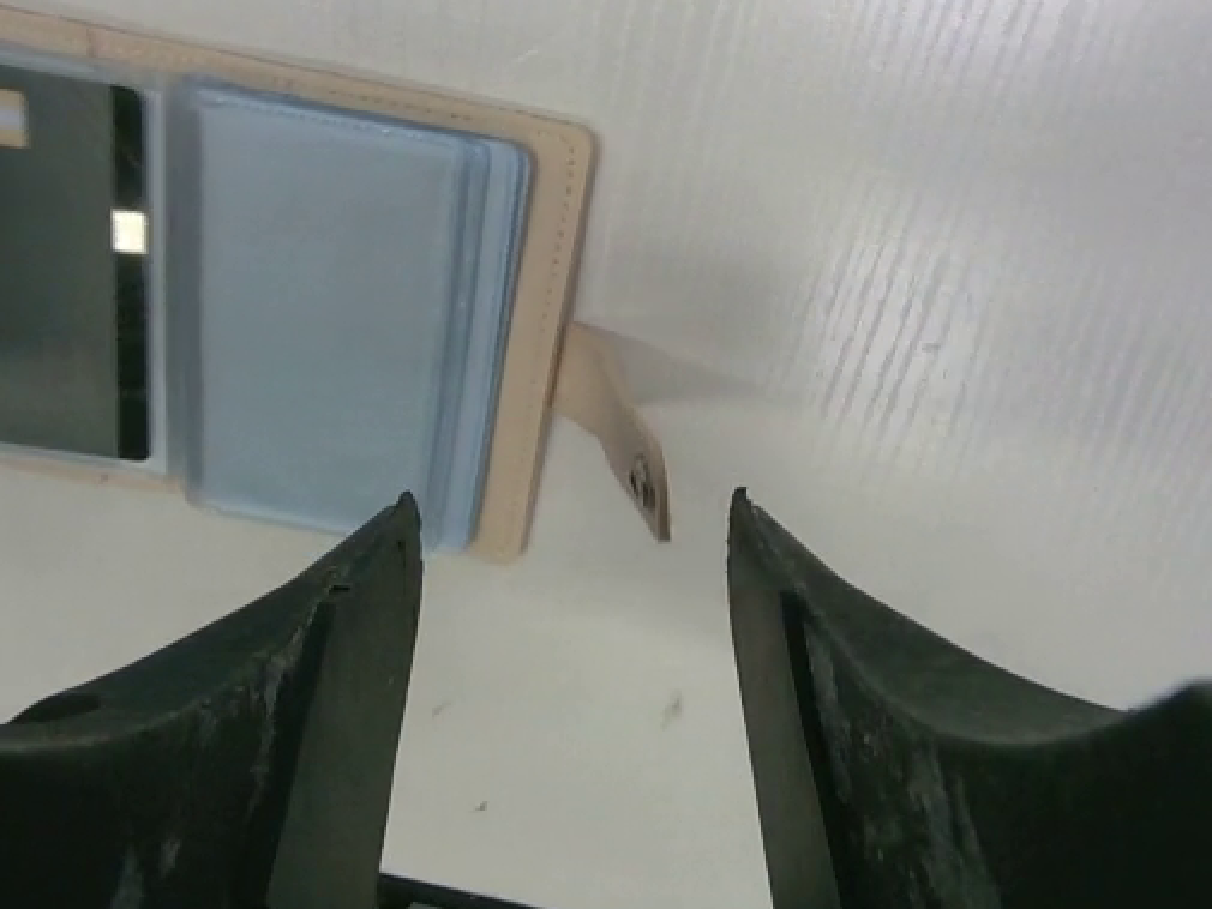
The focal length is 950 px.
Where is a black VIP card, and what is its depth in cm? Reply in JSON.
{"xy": [10, 169], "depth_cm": 19.0}
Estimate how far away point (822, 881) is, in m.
0.086
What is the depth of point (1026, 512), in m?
0.209
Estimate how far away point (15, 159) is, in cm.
18.9
